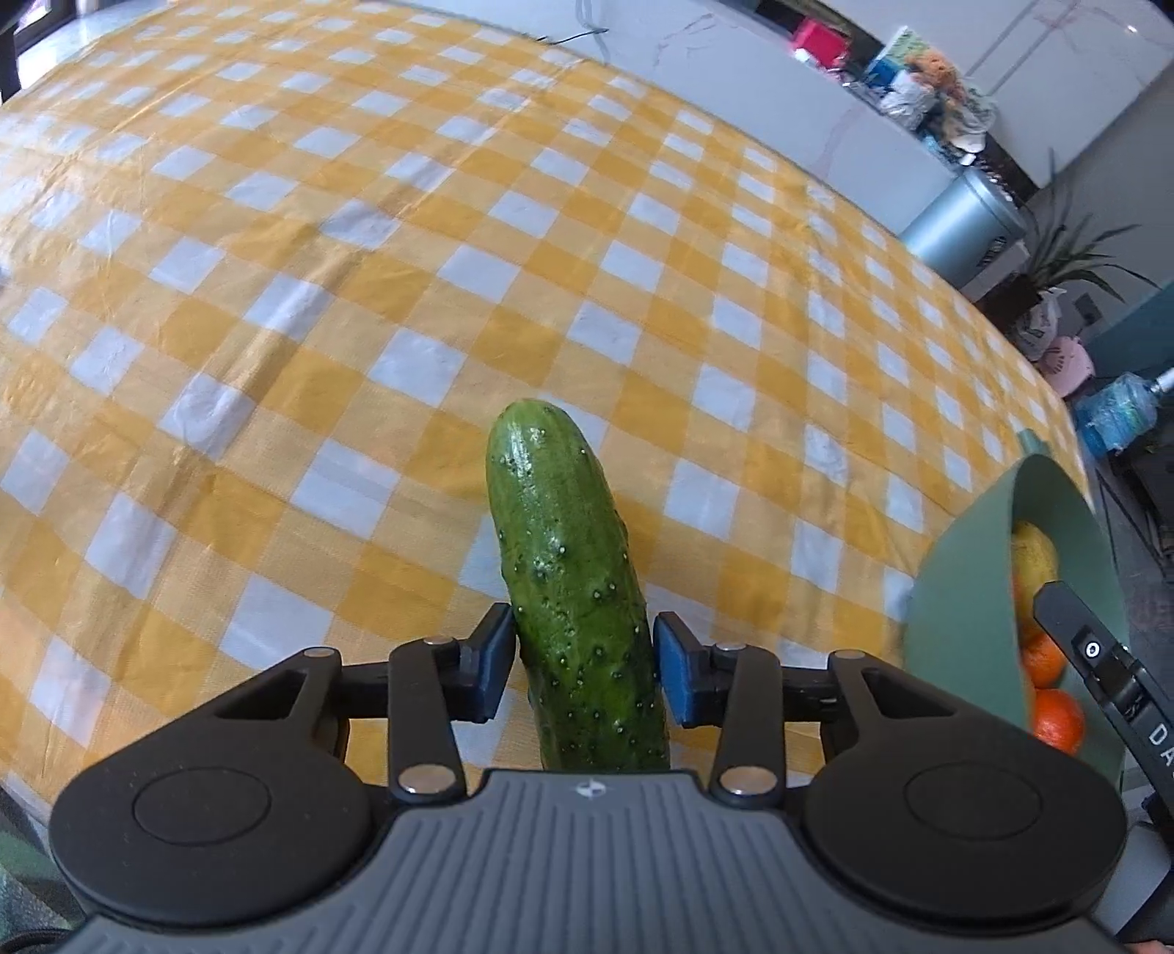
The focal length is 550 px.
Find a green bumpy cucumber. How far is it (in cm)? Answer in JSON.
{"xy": [569, 565], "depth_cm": 13.7}
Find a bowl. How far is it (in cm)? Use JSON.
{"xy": [969, 587], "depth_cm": 18.1}
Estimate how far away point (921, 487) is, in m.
0.29
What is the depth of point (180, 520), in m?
0.15
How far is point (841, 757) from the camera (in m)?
0.06
